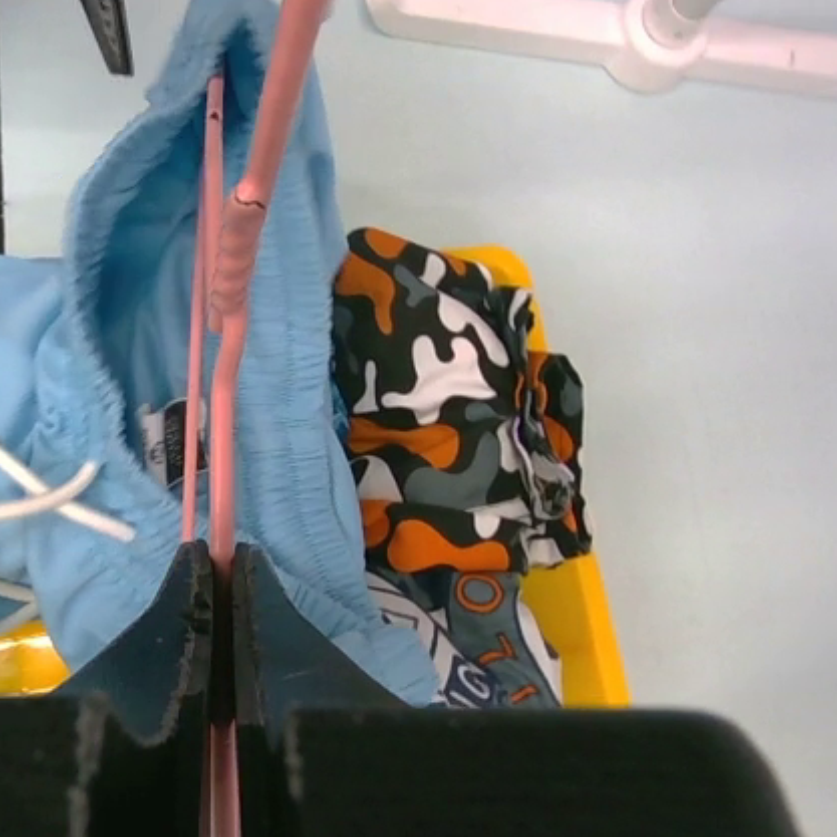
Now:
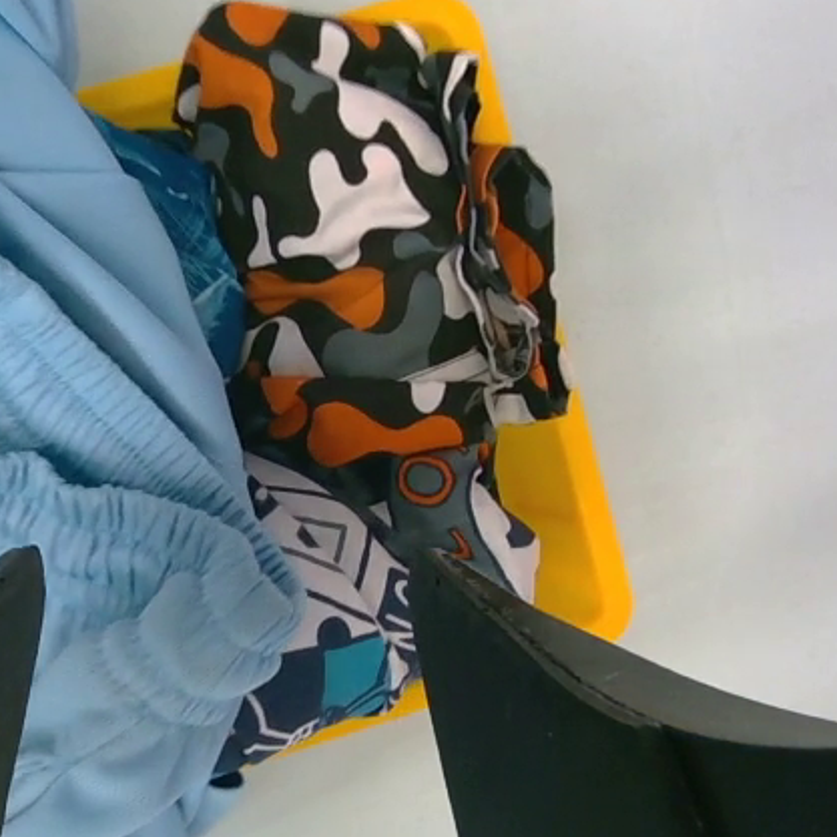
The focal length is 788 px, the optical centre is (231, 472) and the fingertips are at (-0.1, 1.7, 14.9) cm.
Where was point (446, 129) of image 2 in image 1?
[509, 336]
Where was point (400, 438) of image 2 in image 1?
[462, 555]
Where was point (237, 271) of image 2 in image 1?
[347, 413]
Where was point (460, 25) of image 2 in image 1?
[516, 271]
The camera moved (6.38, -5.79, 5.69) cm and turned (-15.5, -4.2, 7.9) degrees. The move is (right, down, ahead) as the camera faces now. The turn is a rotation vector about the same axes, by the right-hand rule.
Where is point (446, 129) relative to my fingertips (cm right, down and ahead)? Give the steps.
In image 1: (509, 336)
Lens distortion: small
With the camera's turn undone = (509, 336) rotated by (15.5, 4.2, -7.9) degrees = (567, 44)
Shift in x = 567 − 446 = 121 px
Pixels from centre = 567 − 231 = 336 px
Depth = (focal length × move right − pixels from centre × move ahead) ÷ shift = (788 × 6.38 − 336 × 5.69) ÷ 121 = (5027.44 − 1911.84) ÷ 121 = 3115.6 ÷ 121 = 25.7 cm
Right of the camera = (x − centre x) × depth ÷ focal length = (446 − 231) × 25.7 ÷ 788 = 7.0 cm
Down from the camera = (y − centre y) × depth ÷ focal length = (129 − 472) × 25.7 ÷ 788 = -11.2 cm
Offset = (right, down, depth) − fingertips = (7.0, -11.2, 25.7) − (-0.1, 1.7, 14.9) = (7.1, -12.9, 10.8) cm
Is that point where the fingertips would close? no
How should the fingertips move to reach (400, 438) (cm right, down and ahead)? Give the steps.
In image 1: (462, 555)
Lens distortion: small
With the camera's turn undone = (462, 555) rotated by (15.5, 4.2, -7.9) degrees = (525, 302)
Shift in y = 302 − 438 = -136 px
Pixels from centre = 302 − 472 = -170 px
Depth = (focal length × move down − pixels from centre × move ahead) ÷ shift = (788 × (-5.79) − (-170) × 5.69) ÷ (-136) = (-4562.52 − (-967.3)) ÷ (-136) = -3595.22 ÷ (-136) = 26.4 cm
Right of the camera = (x − centre x) × depth ÷ focal length = (400 − 231) × 26.4 ÷ 788 = 5.7 cm
Down from the camera = (y − centre y) × depth ÷ focal length = (438 − 472) × 26.4 ÷ 788 = -1.1 cm
Offset = (right, down, depth) − fingertips = (5.7, -1.1, 26.4) − (-0.1, 1.7, 14.9) = (5.8, -2.8, 11.5) cm
Is that point where the fingertips would close? no
